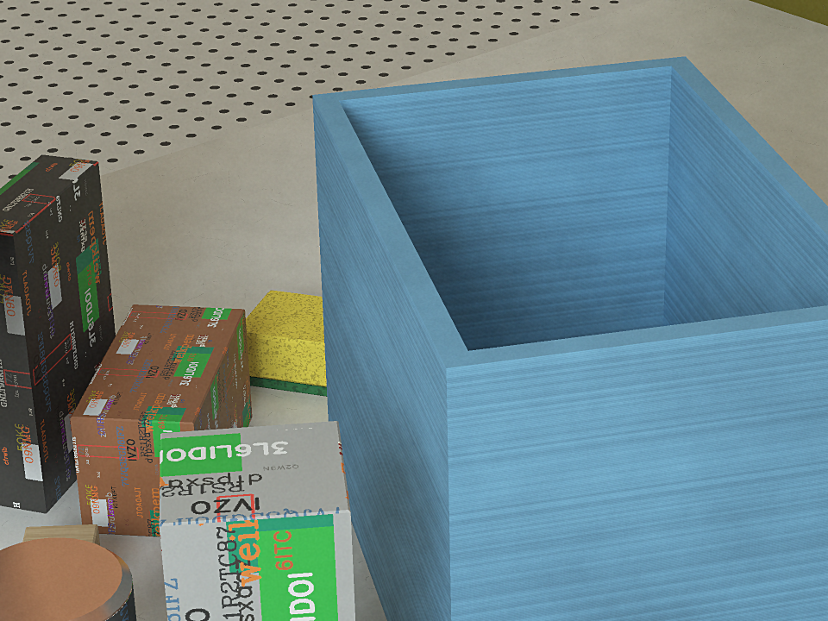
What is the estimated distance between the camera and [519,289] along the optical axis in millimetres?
1177

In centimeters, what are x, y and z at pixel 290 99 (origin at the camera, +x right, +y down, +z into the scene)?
(-23.0, -39.1, 404.1)

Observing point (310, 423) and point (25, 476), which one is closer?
point (310, 423)

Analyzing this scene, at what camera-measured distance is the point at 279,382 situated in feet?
4.222

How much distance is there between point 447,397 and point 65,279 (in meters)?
0.364

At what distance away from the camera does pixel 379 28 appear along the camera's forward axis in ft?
14.352

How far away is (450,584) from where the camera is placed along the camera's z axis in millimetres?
899

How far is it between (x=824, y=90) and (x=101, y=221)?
710 millimetres

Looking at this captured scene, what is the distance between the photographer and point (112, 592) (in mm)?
914

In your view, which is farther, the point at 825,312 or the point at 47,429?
the point at 47,429

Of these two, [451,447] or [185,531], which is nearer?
[185,531]

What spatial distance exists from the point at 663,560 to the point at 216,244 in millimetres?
621

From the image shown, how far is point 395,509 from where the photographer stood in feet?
3.326

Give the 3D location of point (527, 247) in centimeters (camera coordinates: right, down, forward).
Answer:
(6.1, -3.4, 116.7)

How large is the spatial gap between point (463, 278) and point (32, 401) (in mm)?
237

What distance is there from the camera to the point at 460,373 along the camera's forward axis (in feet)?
2.804

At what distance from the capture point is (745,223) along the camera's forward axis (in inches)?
41.49
